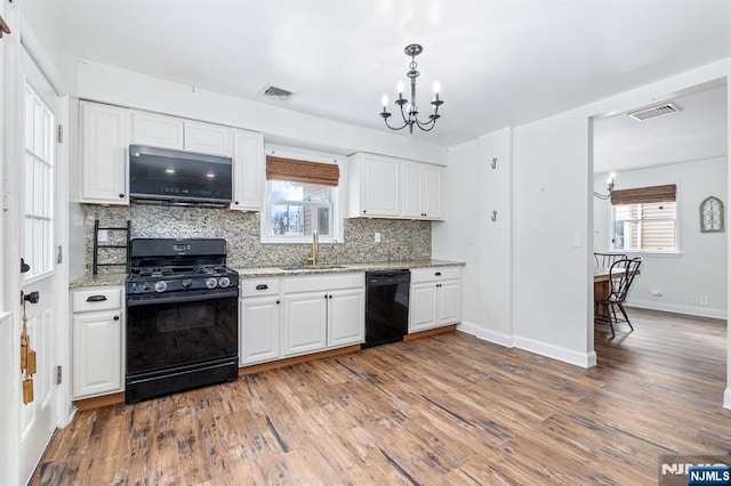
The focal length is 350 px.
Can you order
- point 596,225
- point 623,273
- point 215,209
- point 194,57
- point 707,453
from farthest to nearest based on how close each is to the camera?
point 596,225, point 623,273, point 215,209, point 194,57, point 707,453

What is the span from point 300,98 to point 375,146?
3.78ft

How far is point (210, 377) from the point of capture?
2.75 metres

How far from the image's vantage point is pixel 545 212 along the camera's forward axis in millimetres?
3619

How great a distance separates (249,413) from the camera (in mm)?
2363

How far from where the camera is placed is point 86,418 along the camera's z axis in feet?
7.50

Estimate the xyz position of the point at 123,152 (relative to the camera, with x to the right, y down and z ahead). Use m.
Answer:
(-1.86, -0.70, 2.69)

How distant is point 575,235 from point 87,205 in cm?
428

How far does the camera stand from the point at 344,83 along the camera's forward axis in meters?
2.85

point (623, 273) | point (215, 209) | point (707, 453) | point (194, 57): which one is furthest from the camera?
point (623, 273)

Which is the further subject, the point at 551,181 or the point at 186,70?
the point at 551,181

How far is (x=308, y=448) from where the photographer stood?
1.98m

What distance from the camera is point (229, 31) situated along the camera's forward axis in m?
2.17

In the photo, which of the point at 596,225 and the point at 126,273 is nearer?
the point at 126,273

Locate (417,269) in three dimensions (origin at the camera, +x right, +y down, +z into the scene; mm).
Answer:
(601, 310, 4039)

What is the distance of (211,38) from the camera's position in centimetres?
224

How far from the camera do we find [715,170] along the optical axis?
5.32 m

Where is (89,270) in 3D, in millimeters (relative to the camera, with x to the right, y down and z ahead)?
(-2217, 225, 2809)

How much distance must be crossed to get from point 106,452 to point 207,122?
2.45m

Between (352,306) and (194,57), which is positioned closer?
(194,57)

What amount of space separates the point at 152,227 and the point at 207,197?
596 millimetres

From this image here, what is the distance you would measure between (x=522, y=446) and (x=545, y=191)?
2537 millimetres

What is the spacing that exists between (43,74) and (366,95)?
7.01 feet
